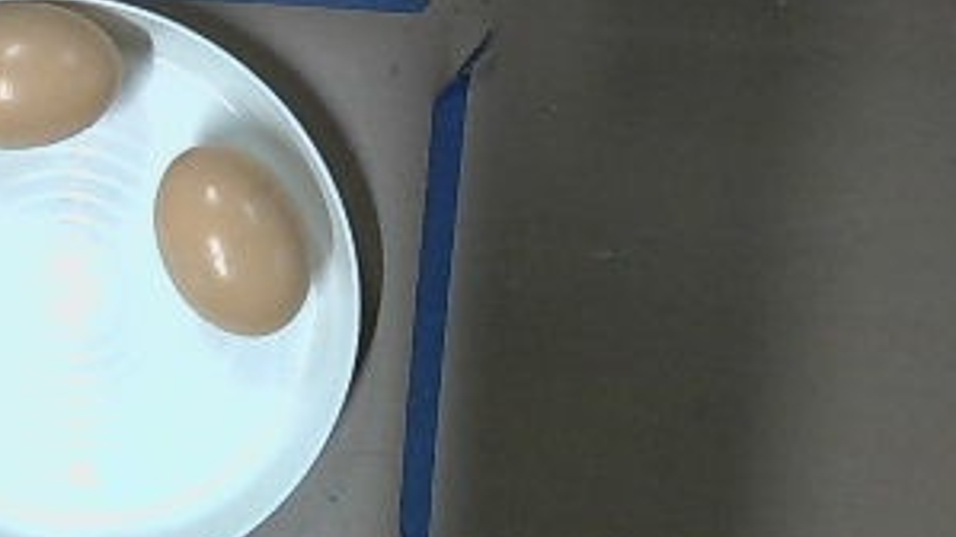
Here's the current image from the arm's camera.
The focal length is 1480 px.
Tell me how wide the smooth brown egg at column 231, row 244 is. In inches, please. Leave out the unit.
1.5

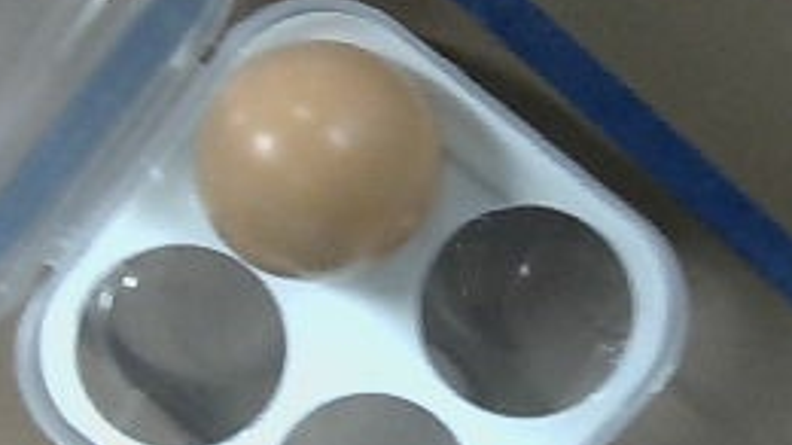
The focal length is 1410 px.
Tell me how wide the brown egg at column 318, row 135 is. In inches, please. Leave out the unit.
1.6

